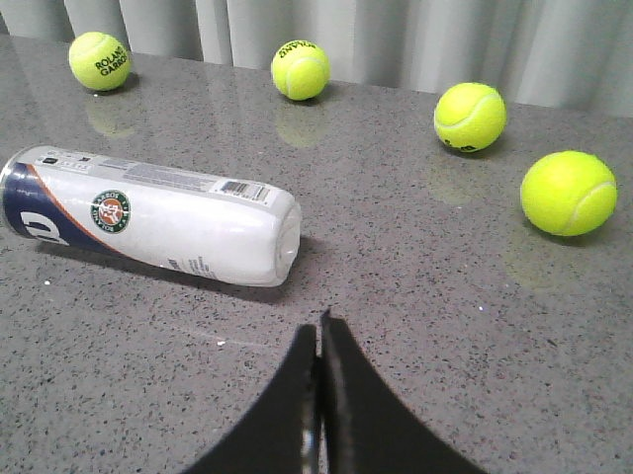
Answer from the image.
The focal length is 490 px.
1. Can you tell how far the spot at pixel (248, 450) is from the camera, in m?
About 0.066 meters from the camera.
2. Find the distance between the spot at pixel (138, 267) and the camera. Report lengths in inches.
Around 14.6 inches.
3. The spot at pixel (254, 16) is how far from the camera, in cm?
The spot at pixel (254, 16) sits about 63.4 centimeters away.
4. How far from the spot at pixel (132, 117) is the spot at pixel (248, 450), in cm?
55.7 centimeters or so.
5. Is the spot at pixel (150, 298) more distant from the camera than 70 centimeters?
No
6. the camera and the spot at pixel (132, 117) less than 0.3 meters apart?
No
